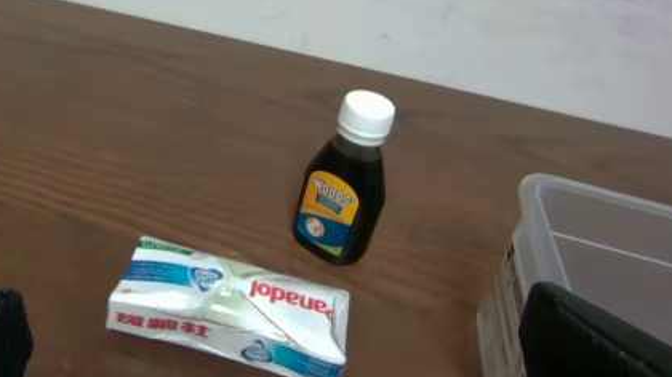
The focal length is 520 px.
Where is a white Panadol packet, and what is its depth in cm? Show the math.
Position in the image: (232, 310)
Endpoints: (120, 279), (345, 343)
Apparent size = √((345 − 120)² + (343 − 279)²) = 234 px
Real size ≈ 11.8 cm
Distance from the camera = focal length × real size / apparent size = 520 × 11.8 / 234 = 26.2 cm
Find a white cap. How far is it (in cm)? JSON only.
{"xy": [367, 119], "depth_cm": 28.9}
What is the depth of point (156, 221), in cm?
35.0
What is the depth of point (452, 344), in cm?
30.2
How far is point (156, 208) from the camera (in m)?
0.36
